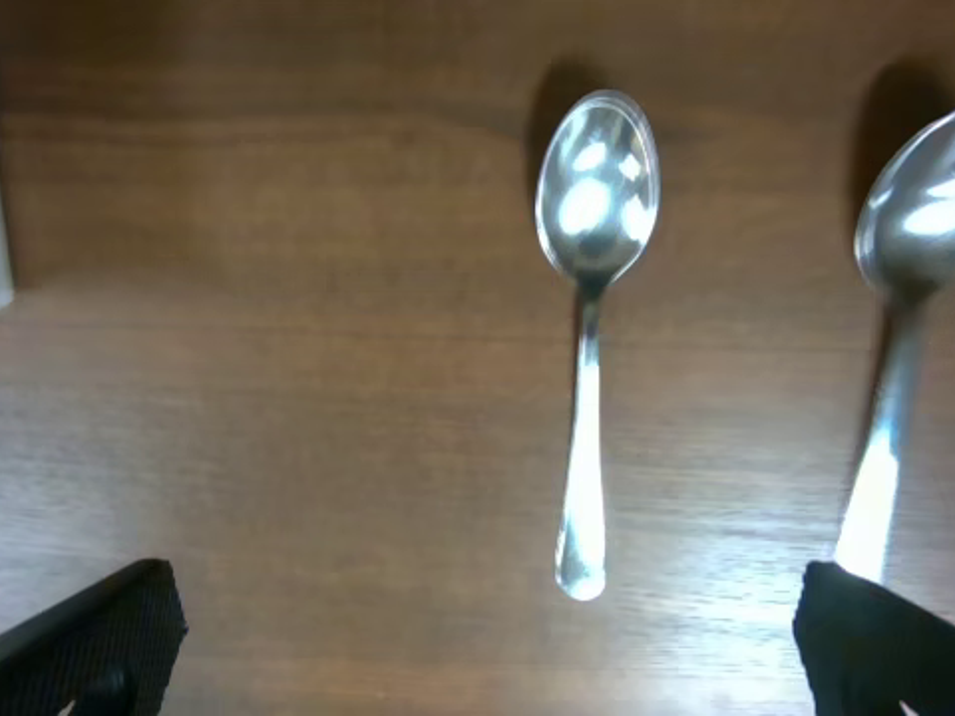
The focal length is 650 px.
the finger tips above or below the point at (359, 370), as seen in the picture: below
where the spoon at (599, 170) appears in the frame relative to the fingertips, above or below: above
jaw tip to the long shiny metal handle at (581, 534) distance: 0.181 meters
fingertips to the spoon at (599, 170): 0.038 meters to the right, 0.038 meters up, 0.148 meters forward
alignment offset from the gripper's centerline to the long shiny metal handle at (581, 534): 0.041 meters to the right, 0.107 meters down
